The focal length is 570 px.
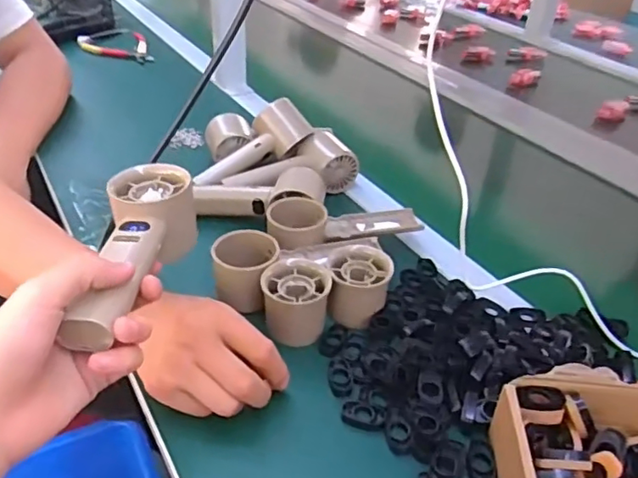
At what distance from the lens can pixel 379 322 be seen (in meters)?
0.484

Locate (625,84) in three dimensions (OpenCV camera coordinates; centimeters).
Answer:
(57.4, -29.0, 107.1)

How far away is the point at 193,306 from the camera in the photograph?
41.1 cm

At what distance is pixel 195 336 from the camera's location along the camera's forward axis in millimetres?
392

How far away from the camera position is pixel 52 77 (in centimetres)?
78.8

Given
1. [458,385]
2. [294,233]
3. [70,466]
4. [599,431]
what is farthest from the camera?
[70,466]

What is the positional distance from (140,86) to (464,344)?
0.743 metres

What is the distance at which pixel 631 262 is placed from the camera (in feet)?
4.342

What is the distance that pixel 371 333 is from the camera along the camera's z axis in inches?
18.88

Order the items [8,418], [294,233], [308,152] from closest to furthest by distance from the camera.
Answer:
1. [8,418]
2. [294,233]
3. [308,152]

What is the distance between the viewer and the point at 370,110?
8.207 ft

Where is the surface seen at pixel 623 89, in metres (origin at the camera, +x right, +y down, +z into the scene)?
(0.570, -0.281, 1.073)

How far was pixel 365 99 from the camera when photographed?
2.512 metres

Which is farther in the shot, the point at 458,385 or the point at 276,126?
the point at 276,126

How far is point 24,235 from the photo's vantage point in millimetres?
468

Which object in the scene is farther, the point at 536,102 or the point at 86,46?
the point at 536,102

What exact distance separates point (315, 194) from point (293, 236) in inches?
3.07

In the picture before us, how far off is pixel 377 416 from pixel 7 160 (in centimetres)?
52.7

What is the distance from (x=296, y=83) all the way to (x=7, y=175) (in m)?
2.082

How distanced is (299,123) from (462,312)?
11.76 inches

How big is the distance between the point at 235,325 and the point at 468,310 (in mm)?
220

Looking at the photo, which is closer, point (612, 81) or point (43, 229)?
point (43, 229)

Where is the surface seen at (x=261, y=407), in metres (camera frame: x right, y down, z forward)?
(-0.041, 0.121, 0.411)
